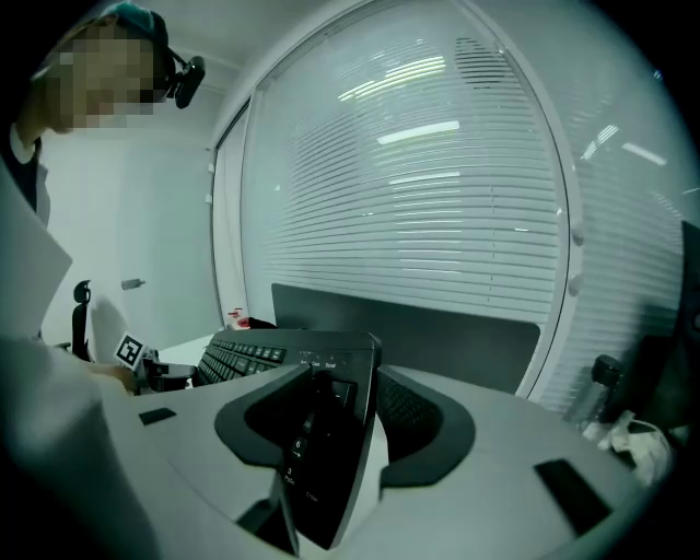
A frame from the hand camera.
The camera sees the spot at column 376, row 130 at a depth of 32 cm.
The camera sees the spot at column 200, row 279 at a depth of 121 cm.
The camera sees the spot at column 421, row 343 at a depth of 31 cm.
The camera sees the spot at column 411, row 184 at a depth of 31 cm.
